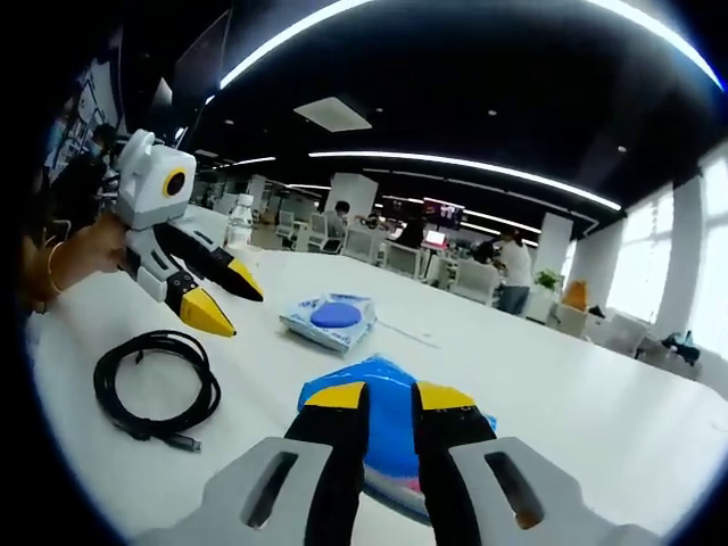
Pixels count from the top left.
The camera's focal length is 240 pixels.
How far does the camera sit from the spot at pixel x=494, y=226? Answer in a sentence.
Answer:
The spot at pixel x=494, y=226 is at a depth of 4.92 m.
Tell me the distance between the spot at pixel x=494, y=226 and the spot at pixel x=437, y=225. Answer in a sentence.
Answer:
A straight line from the spot at pixel x=494, y=226 to the spot at pixel x=437, y=225 would be 1.91 m long.
How much farther from the viewer is the spot at pixel x=548, y=303 than the spot at pixel x=563, y=429? Answer in a sentence.
Answer:
Depth-wise, the spot at pixel x=548, y=303 exceeds the spot at pixel x=563, y=429 by 2.87 m.
What's farther from the viewpoint: the spot at pixel x=281, y=238 or the spot at pixel x=516, y=246? Answer in a sentence.
Answer:
Comparing the spot at pixel x=281, y=238 with the spot at pixel x=516, y=246, the object at greater depth is the spot at pixel x=281, y=238.
Q: distance between the spot at pixel x=516, y=246 and the spot at pixel x=281, y=238? Answer in a sentence.
Answer:
A straight line from the spot at pixel x=516, y=246 to the spot at pixel x=281, y=238 would be 4.42 m long.
Which would the camera see as farther away: the spot at pixel x=437, y=225 or the spot at pixel x=585, y=312? Answer in a sentence.
Answer:
In terms of distance to the camera, between the spot at pixel x=437, y=225 and the spot at pixel x=585, y=312 the larger belongs to the spot at pixel x=437, y=225.
how far the spot at pixel x=585, y=312 from the spot at pixel x=548, y=303
Answer in a sentence.
Answer:
Measured point to point, the spot at pixel x=585, y=312 and the spot at pixel x=548, y=303 are 0.67 m apart.
